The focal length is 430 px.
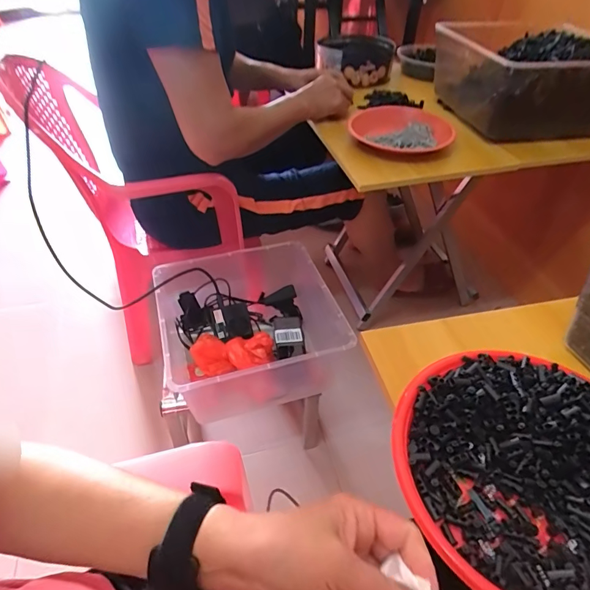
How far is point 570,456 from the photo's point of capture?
0.368 metres

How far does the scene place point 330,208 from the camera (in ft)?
3.133

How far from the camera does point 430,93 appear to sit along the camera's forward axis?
3.351 feet

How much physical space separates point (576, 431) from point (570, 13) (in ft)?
4.669

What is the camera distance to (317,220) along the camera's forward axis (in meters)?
1.008

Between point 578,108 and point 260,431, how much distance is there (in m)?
0.927

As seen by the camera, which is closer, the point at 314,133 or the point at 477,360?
the point at 477,360

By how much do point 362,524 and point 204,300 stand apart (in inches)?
25.39

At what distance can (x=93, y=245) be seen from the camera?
4.012 feet

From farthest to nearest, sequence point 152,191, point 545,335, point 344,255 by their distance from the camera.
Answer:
point 344,255 → point 152,191 → point 545,335

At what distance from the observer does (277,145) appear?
94.4 cm

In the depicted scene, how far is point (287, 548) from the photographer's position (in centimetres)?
25.2

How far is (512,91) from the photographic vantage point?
0.775 meters

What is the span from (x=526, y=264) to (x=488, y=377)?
99.0 centimetres

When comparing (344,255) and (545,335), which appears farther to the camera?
(344,255)

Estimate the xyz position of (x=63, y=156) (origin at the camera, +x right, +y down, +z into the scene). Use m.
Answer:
(-0.383, -0.228, 0.713)

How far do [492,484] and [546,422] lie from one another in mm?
76

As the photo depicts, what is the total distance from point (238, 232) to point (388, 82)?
61.1 centimetres

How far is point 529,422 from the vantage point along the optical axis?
387 mm

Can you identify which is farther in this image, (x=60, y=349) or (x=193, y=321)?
(x=60, y=349)

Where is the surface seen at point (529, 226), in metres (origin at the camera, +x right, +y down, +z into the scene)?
(0.663, -0.193, 1.217)

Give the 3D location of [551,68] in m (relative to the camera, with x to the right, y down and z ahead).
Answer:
(0.442, -0.389, 0.741)

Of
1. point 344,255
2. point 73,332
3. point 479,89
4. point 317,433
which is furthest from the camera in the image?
point 344,255
